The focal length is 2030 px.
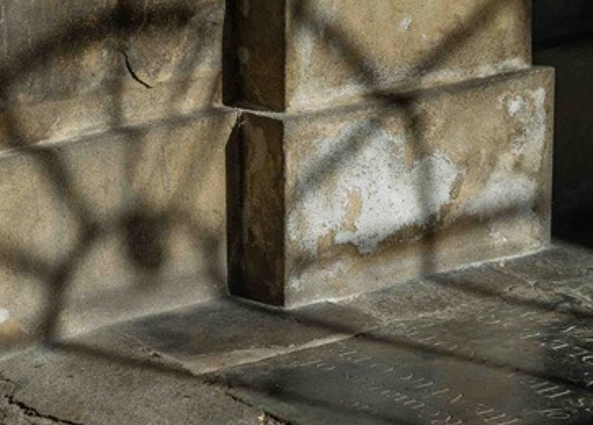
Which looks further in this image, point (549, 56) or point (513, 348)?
point (549, 56)

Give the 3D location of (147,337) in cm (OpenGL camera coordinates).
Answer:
(-52, -44, -712)

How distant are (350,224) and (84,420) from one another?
1471 mm

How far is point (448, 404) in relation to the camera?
6569 millimetres

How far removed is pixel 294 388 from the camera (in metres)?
6.69

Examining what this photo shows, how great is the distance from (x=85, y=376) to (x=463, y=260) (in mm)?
1773

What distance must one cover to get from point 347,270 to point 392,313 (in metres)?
0.25

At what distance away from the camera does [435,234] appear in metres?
7.73

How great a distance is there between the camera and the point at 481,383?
6747 millimetres

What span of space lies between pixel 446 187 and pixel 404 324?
675mm

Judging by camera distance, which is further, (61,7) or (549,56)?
(549,56)

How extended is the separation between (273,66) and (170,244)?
2.44ft

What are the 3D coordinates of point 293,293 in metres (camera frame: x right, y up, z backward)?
(-0.01, -0.29, -7.37)

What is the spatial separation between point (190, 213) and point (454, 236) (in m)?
1.10

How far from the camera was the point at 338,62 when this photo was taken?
24.0ft

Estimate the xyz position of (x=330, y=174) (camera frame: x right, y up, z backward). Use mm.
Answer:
(124, 139, -7326)

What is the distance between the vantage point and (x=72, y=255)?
702cm

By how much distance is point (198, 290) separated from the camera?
293 inches

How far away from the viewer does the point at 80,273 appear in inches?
278

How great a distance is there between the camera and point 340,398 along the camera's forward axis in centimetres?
661
